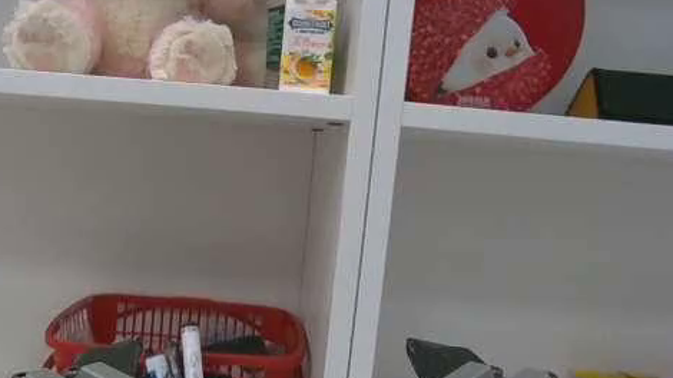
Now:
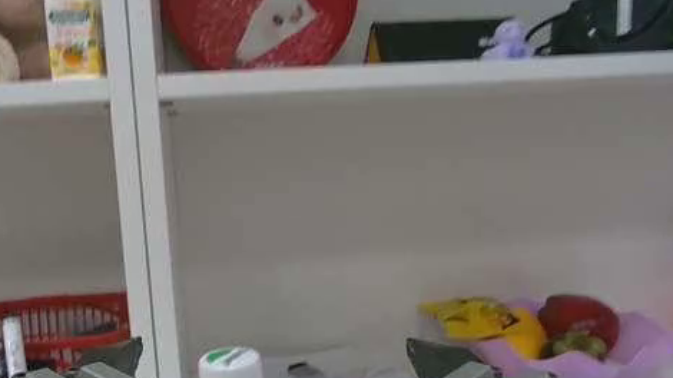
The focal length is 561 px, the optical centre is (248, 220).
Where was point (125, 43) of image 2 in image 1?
[377, 63]
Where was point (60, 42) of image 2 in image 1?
[296, 50]
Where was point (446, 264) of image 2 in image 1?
[609, 332]
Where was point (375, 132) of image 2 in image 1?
[559, 182]
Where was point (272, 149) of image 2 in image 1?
[446, 184]
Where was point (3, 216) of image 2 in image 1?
[162, 211]
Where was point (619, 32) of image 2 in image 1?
out of view
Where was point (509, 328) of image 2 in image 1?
out of view
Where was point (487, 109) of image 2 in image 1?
out of view
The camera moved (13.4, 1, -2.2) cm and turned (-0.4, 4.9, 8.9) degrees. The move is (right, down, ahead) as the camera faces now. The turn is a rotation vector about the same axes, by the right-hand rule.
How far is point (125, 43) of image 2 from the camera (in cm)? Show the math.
In image 1: (377, 63)
Lens distortion: small
Corrected for the turn = (377, 63) rotated by (0.4, -4.9, -8.9) degrees = (302, 47)
Parallax in x = 302 - 125 = 177 px
Pixels from centre = 302 - 248 = 54 px
Depth = (focal length · move right - pixels from centre · move ahead) / parallax = (561 · 13.4 - 54 · (-2.2)) / 177 = (7517.4 - (-118.8)) / 177 = 7636.2 / 177 = 43.1 cm
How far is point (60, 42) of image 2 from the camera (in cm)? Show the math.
In image 1: (296, 50)
Lens distortion: small
Corrected for the turn = (296, 50) rotated by (0.4, -4.9, -8.9) degrees = (221, 44)
Parallax in x = 221 - 60 = 161 px
Pixels from centre = 221 - 248 = -27 px
Depth = (focal length · move right - pixels from centre · move ahead) / parallax = (561 · 13.4 - (-27) · (-2.2)) / 161 = (7517.4 - 59.4) / 161 = 7458 / 161 = 46.3 cm
